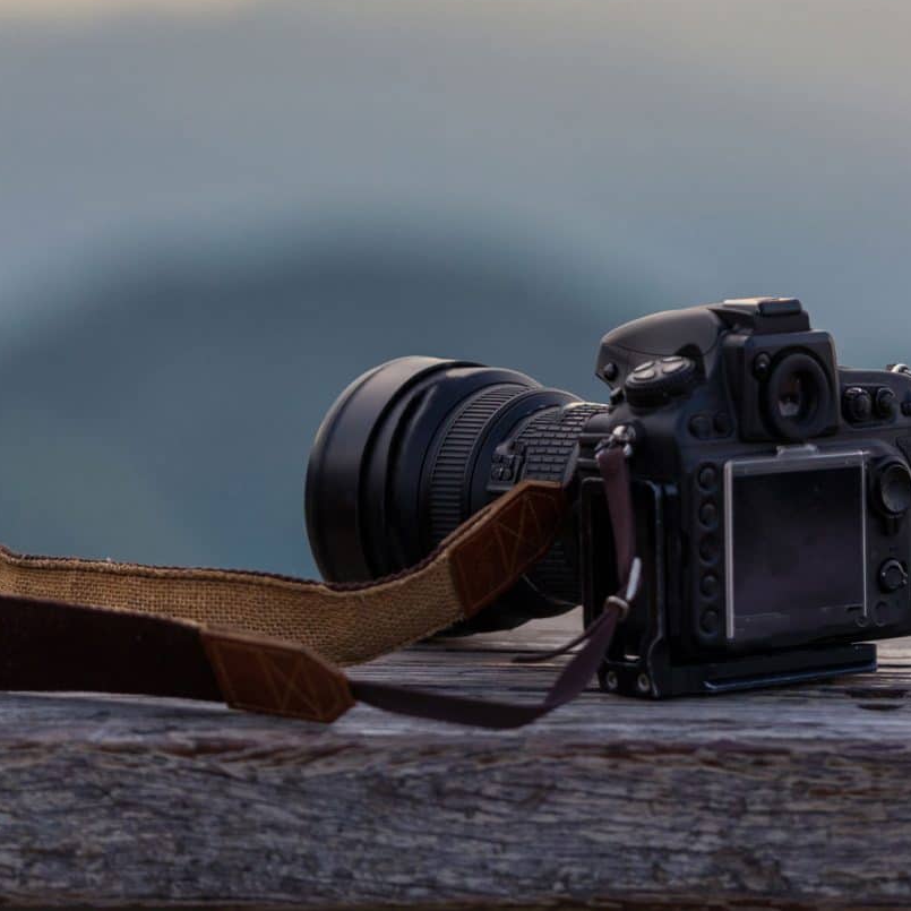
Give me the direct distance from the camera lens at (x=436, y=470) to the lens focus ring at (x=461, y=457). Reply in plain English.
=> The direct distance between the camera lens at (x=436, y=470) and the lens focus ring at (x=461, y=457) works out to 1.2 centimeters.
Determine the distance from the camera baseplate at (x=737, y=671) to the camera at (x=707, y=490). Reply in plain English.
=> In the real scene, the camera baseplate at (x=737, y=671) and the camera at (x=707, y=490) are separated by 6.8 centimeters, point to point.
Give me the width of the camera lcd screen at (x=795, y=547), please. Reply in plain English.
=> The real width of the camera lcd screen at (x=795, y=547) is roughly 6.3 centimeters.
How wide does the hand have to open to take the camera lens at (x=436, y=470)? Reply in plain English.
=> The camera lens at (x=436, y=470) measures 10.4 centimeters across.
Of the lens focus ring at (x=461, y=457) and the camera strap at (x=121, y=618), which one is farther from the camera? Reply in plain English.
=> Comparing the lens focus ring at (x=461, y=457) and the camera strap at (x=121, y=618), the more distant object is the lens focus ring.
